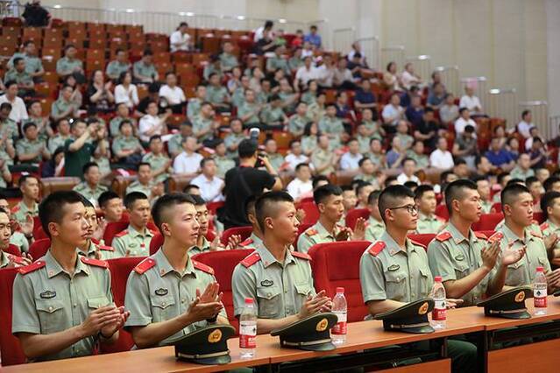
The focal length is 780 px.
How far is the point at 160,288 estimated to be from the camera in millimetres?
3899

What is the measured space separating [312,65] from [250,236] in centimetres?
977

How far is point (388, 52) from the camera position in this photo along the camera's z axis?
17.2m

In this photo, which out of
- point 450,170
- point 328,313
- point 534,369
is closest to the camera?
point 328,313

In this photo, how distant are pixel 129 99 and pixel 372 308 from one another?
8737 mm

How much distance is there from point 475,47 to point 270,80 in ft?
16.6

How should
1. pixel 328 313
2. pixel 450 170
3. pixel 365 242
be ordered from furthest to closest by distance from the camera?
pixel 450 170, pixel 365 242, pixel 328 313

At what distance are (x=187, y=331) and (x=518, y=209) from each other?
8.55ft

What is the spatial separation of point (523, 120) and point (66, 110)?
8476mm

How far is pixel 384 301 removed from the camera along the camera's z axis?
443 cm

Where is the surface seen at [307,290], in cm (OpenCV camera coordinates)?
(15, 58, 438)

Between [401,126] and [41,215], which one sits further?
[401,126]

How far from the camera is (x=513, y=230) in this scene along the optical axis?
17.7 feet

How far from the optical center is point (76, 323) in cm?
376

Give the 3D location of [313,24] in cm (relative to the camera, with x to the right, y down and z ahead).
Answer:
(79, -382, 1851)

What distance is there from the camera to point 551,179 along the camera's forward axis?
813cm

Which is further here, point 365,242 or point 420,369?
point 365,242

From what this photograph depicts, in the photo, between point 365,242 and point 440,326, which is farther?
point 365,242

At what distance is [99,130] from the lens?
9.80m

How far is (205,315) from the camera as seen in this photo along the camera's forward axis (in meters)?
3.55

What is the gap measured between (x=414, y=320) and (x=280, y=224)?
3.12 feet

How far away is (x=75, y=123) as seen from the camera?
10220mm

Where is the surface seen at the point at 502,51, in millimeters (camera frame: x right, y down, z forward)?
(4673, -2842, 16433)
